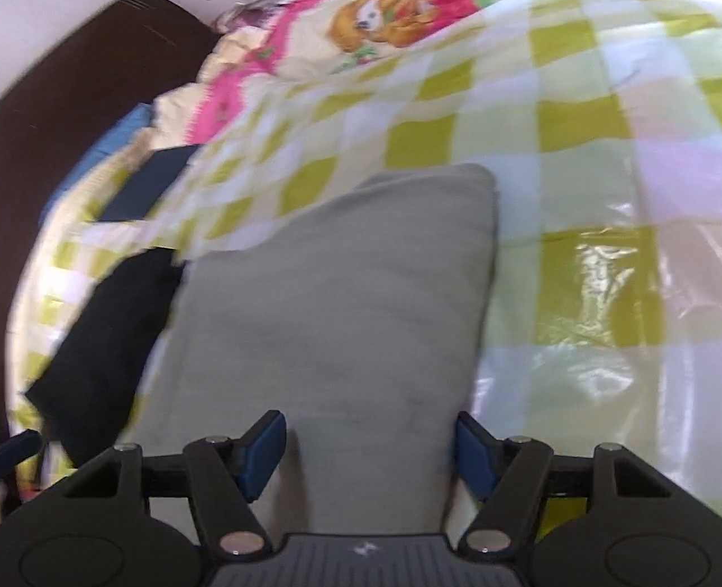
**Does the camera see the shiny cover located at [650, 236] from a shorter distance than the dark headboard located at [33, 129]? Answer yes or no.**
Yes

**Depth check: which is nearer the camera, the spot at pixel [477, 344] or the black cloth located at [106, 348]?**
The spot at pixel [477, 344]

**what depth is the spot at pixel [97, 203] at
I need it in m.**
0.720 m

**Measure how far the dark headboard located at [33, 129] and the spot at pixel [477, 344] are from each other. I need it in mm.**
1254 mm

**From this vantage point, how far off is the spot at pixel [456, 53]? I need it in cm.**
34.3 cm

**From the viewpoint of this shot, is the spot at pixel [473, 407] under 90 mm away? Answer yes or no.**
No

